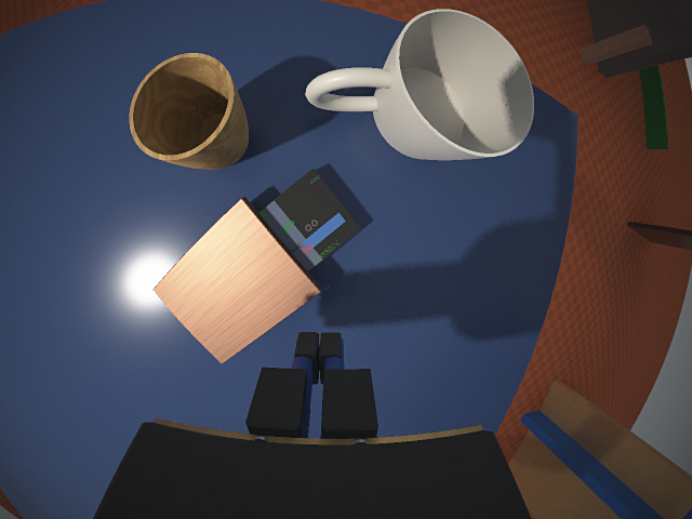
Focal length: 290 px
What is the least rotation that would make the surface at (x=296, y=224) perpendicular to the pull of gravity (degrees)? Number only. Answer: 0
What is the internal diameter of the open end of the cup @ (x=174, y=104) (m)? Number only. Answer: 0.045
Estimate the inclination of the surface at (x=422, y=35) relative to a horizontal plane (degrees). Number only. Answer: 85
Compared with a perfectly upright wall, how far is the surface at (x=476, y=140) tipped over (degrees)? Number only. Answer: 7
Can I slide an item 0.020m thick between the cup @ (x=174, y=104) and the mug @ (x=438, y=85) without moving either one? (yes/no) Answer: Yes
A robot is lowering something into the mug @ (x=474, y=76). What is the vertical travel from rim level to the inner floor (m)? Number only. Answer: 0.067
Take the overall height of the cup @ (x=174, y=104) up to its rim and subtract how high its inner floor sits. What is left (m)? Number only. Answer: 0.074
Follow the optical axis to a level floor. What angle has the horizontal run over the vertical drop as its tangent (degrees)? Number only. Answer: 14
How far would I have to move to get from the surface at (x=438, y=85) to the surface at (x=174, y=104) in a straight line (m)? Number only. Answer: 0.175
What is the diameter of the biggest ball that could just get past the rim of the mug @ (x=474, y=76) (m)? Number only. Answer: 0.083
